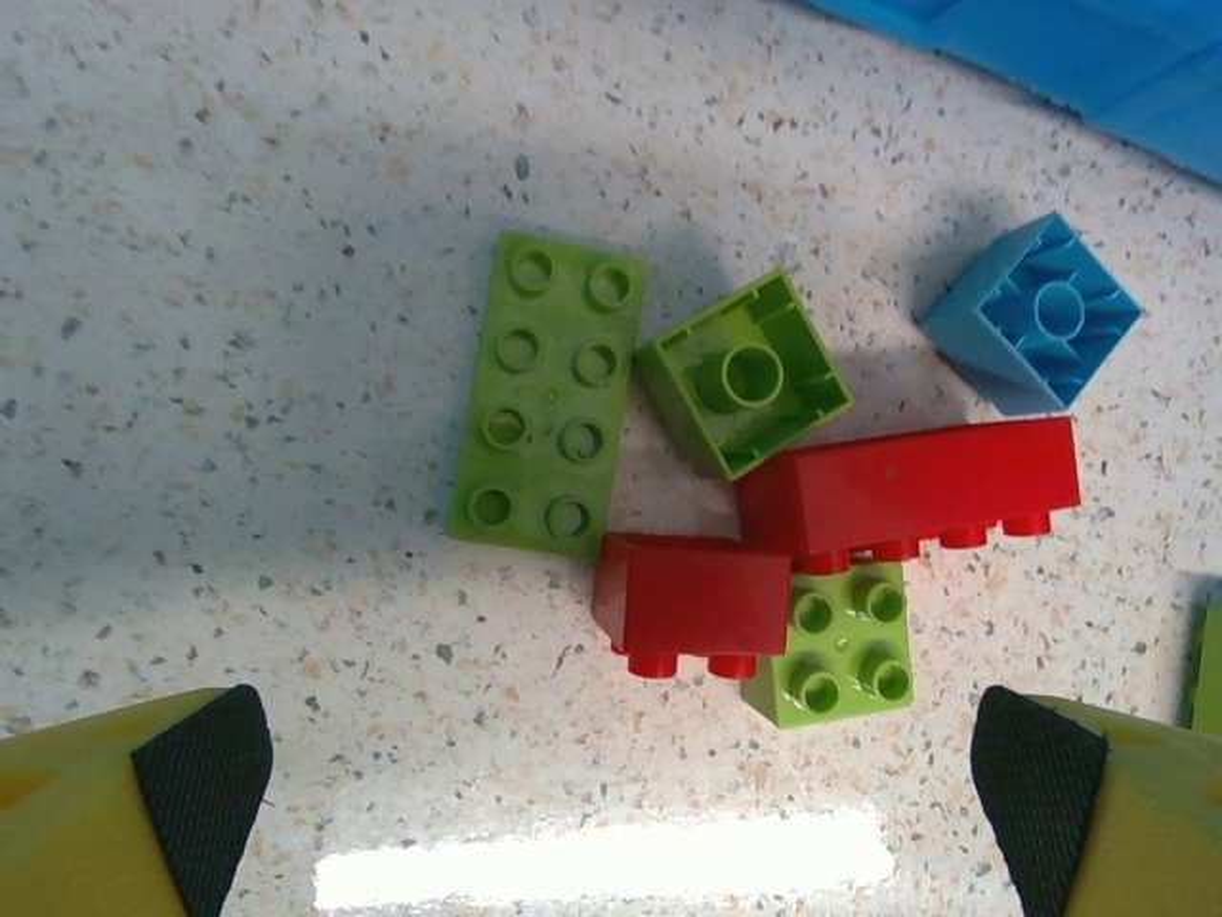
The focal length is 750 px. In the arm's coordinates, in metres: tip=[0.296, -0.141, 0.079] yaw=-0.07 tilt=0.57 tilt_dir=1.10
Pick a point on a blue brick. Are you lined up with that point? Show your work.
Blue brick: at (1037, 314)
Going straight down, the gripper lands at: (545, 630)
Offset right in the image: about 0.109 m
Offset up in the image: about 0.070 m
Image right, in the arm's axes = (cos(yaw), sin(yaw)) = (cos(-0.07), sin(-0.07)) = (0.998, -0.070)
Image up, in the arm's axes = (-sin(yaw), cos(yaw)) = (0.070, 0.998)
Move = offset right * image right + offset up * image up = 0.109 * (0.998, -0.070) + 0.070 * (0.070, 0.998) = (0.114, 0.062) m
Target = tip + move = (0.296, -0.141) + (0.114, 0.062) = (0.410, -0.079) m
Distance to move = sqrt(0.114^2 + 0.062^2) = 0.130 m
Lined up (within 0.02 m)? 0.130 >= 0.02, so no
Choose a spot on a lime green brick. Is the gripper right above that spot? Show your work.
Lime green brick: at (842, 667)
Going straight down, the gripper lands at: (545, 630)
Offset right in the image: about 0.059 m
Offset up in the image: about -0.007 m
Image right, in the arm's axes = (cos(yaw), sin(yaw)) = (cos(-0.07), sin(-0.07)) = (0.998, -0.070)
Image up, in the arm's axes = (-sin(yaw), cos(yaw)) = (0.070, 0.998)
Move = offset right * image right + offset up * image up = 0.059 * (0.998, -0.070) + (-0.007) * (0.070, 0.998) = (0.058, -0.011) m
Target = tip + move = (0.296, -0.141) + (0.058, -0.011) = (0.354, -0.152) m
Distance to move = sqrt(0.058^2 + (-0.011)^2) = 0.059 m
Lined up (within 0.02 m)? 0.059 >= 0.02, so no
